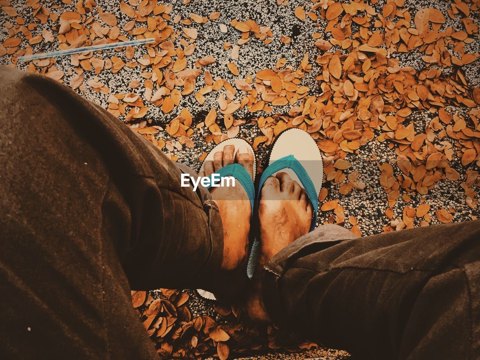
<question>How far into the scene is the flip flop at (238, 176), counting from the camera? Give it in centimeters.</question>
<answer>56.0</answer>
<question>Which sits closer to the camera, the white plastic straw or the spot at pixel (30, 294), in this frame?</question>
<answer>spot at pixel (30, 294)</answer>
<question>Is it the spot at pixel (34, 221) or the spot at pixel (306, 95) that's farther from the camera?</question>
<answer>spot at pixel (306, 95)</answer>
